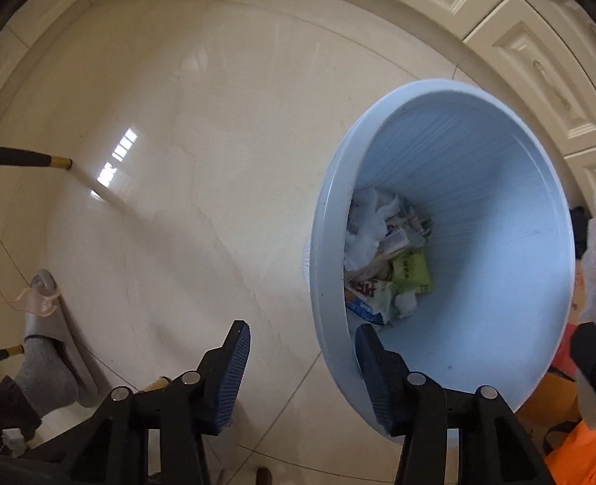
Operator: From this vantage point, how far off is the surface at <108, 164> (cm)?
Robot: 33.3 cm
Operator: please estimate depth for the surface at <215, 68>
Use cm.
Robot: 36.6 cm
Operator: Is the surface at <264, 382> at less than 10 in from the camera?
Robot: No
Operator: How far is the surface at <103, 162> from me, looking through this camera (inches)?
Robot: 13.0 in
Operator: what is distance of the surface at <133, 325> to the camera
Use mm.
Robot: 335 mm
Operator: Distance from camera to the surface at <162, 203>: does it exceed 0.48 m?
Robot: No
